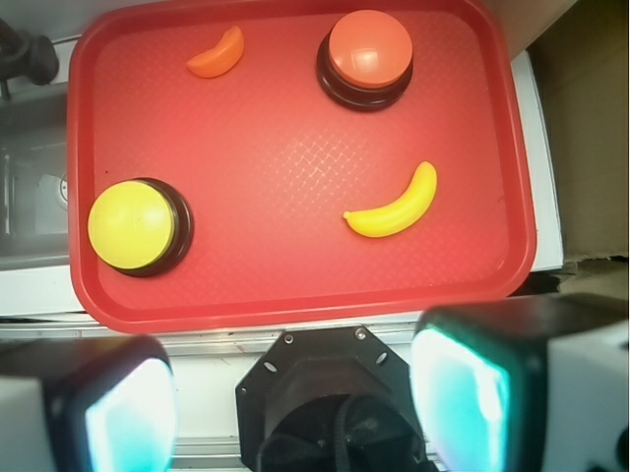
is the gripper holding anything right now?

no, nothing

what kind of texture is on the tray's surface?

fine crosshatched, woven-looking texture

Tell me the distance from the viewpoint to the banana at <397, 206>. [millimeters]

approximately 284 mm

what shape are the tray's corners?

rounded

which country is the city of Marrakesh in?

Morocco

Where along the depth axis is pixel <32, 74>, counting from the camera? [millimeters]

approximately 295 mm

